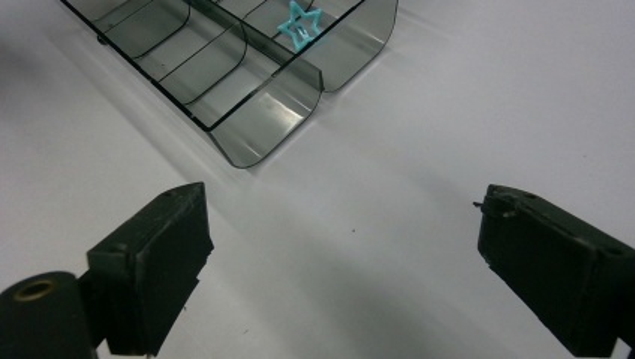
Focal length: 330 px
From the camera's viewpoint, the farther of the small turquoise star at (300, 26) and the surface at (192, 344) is the small turquoise star at (300, 26).
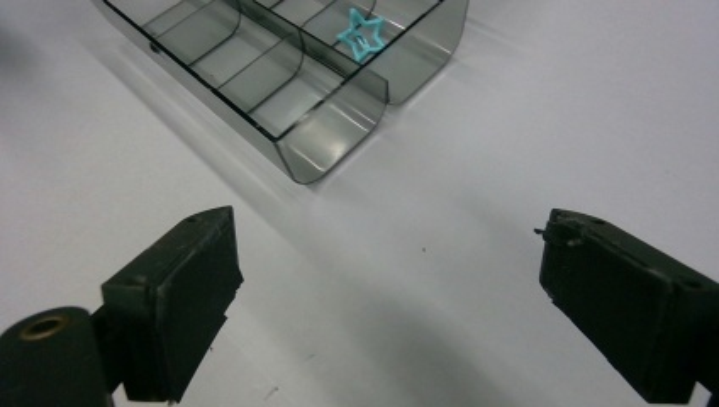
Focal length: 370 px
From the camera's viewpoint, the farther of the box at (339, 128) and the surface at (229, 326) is the box at (339, 128).
